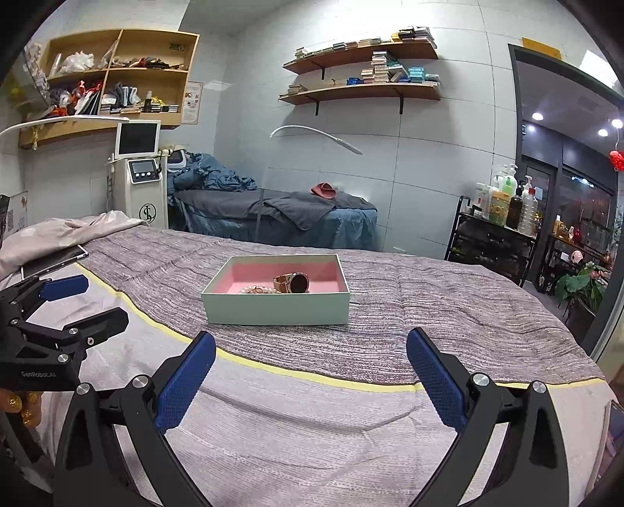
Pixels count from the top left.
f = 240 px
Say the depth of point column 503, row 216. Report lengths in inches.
26.0 in
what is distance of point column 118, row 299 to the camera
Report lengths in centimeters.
30.9 cm
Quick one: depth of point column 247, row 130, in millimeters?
2150 mm
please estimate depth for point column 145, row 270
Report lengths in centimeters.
42.9 cm
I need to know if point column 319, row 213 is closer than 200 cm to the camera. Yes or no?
Yes
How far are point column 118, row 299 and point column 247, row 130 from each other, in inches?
92.9 in
